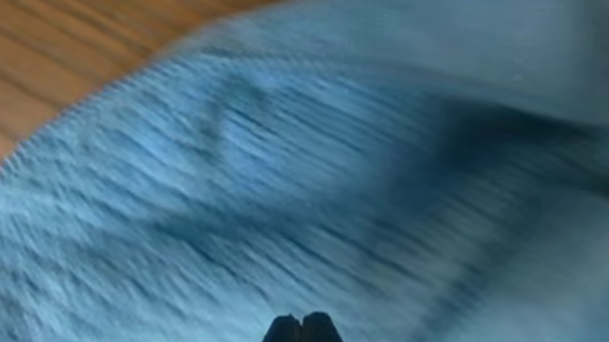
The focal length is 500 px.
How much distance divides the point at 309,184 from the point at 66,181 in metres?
0.071

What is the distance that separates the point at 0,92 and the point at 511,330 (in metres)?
0.166

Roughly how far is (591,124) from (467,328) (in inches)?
2.73

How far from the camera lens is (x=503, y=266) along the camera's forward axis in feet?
0.483

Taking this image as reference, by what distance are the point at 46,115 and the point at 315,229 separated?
0.085m

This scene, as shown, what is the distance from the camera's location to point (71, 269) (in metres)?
0.145

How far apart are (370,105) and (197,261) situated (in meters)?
0.068

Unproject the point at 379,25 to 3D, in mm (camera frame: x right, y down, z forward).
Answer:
(21, -41, 140)

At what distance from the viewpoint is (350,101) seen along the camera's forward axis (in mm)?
142

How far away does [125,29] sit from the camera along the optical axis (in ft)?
0.465

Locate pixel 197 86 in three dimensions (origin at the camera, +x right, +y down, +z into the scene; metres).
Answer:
(-0.031, -0.024, 0.141)

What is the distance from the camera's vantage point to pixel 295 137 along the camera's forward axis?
0.143 metres

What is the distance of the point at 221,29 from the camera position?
5.54 inches

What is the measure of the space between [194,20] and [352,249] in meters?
0.080

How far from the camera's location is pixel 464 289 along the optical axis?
0.147 m

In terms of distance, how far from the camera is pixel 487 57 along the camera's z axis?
142mm

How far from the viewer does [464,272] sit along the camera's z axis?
0.483ft

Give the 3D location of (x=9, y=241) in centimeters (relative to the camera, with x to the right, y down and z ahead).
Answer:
(-8.7, 2.1, 14.5)
